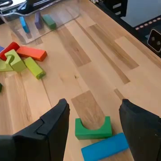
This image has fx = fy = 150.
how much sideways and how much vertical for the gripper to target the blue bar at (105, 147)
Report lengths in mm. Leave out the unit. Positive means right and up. [+30, -122]
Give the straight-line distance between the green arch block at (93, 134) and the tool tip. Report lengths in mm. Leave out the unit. 140
